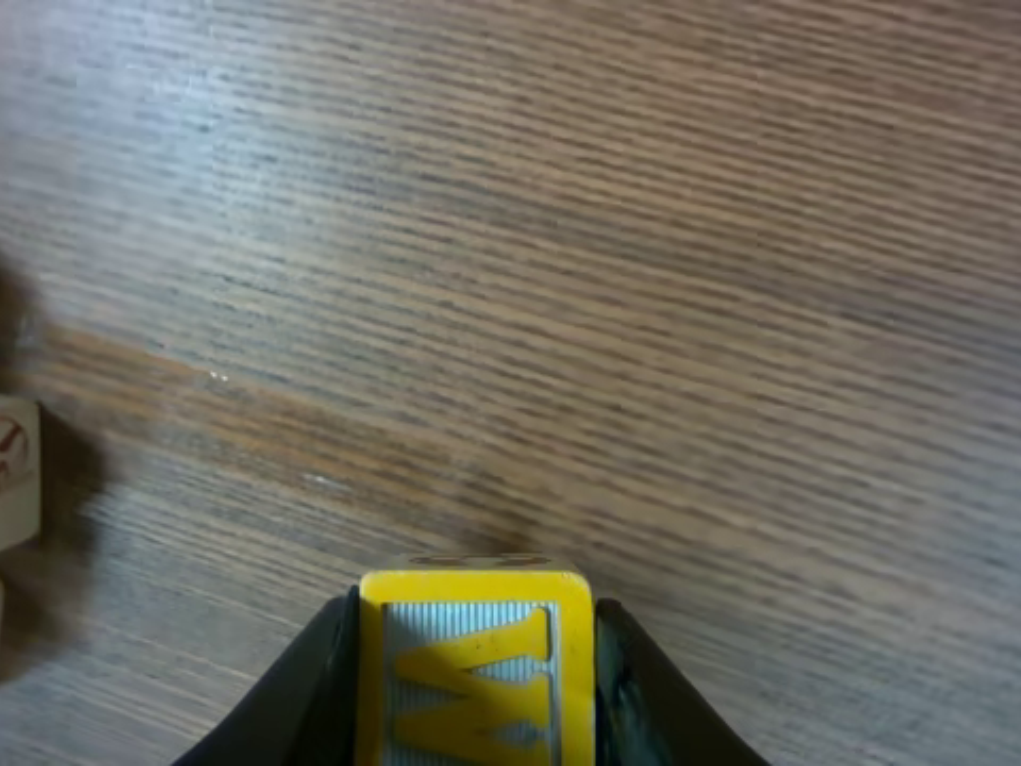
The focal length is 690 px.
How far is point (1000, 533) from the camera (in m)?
0.114
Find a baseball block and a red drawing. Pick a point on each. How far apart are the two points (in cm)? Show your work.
Baseball block: pixel (477, 620), depth ≈ 8.5 cm
Red drawing: pixel (1, 467), depth ≈ 12.9 cm
Gap in the image plane ≈ 9.1 cm
Depth gap = 12.9 − 8.5 = 4.4 cm
Total distance = √(gap in the image plane² + depth gap²) = √(9.1² + 4.4²) = 10.1 cm
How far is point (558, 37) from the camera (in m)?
0.114
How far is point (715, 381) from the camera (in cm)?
11.8
